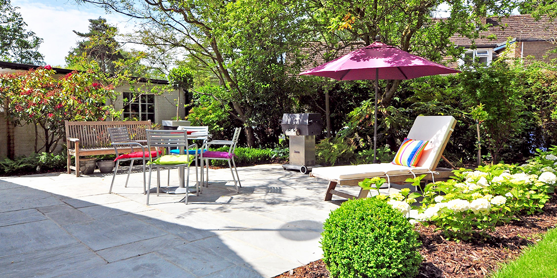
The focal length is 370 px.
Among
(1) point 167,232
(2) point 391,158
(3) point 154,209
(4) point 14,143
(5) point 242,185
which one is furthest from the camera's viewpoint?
(4) point 14,143

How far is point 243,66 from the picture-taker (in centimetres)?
944

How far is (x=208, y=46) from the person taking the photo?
10.0m

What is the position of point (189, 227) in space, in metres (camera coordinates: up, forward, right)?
(-0.84, 3.53, -0.84)

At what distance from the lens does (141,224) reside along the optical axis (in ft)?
11.8

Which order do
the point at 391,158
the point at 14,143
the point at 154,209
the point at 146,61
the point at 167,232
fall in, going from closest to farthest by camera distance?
the point at 167,232
the point at 154,209
the point at 391,158
the point at 14,143
the point at 146,61

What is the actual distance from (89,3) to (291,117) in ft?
17.7

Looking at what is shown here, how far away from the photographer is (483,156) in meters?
7.48

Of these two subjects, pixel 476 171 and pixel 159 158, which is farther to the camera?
pixel 159 158

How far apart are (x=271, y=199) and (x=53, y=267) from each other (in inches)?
102

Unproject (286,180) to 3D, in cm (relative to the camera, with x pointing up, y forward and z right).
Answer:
(-69, 621, 13)

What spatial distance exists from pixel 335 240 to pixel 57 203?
378 cm

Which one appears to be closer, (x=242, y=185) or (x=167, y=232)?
(x=167, y=232)

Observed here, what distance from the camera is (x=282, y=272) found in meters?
2.48

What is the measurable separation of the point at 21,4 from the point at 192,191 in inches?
1021

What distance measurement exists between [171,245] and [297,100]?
6751 millimetres

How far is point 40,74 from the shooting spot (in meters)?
7.50

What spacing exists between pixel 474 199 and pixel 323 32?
5740 millimetres

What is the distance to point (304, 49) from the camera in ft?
31.9

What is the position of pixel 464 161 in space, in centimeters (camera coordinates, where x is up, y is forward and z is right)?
(-47, 759, 380)

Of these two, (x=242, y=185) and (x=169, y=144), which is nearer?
(x=169, y=144)

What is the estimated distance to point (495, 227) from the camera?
3.05 metres

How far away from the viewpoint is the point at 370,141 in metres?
8.16
